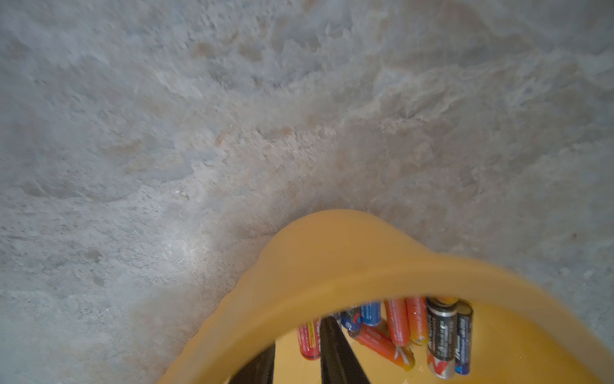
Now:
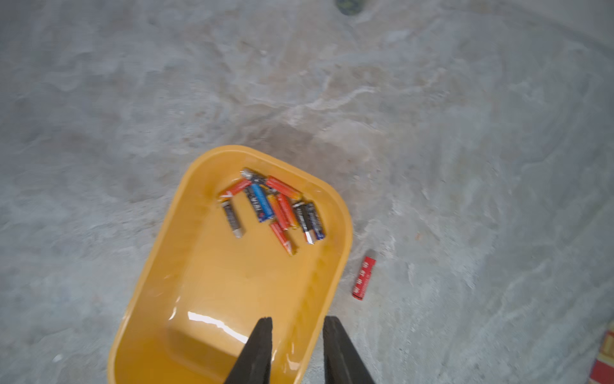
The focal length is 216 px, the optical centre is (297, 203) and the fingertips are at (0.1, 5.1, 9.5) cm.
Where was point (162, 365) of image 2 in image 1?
out of view
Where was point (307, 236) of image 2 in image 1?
[441, 366]
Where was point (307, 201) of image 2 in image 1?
[463, 310]
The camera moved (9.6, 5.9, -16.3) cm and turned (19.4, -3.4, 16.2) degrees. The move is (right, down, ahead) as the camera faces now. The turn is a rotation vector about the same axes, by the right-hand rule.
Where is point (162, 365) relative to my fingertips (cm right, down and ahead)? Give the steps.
Same point in image 1: out of view, so can't triangulate
Depth by eye: about 24.5 cm
Right of the camera: about -15.4 cm
Down from the camera: about 17.1 cm
From the fingertips = (right, down, depth) - fingertips = (-15.4, 17.1, 24.5) - (0.1, 5.1, 9.5) = (-15.5, 12.0, 15.0) cm
Between the fingers? no
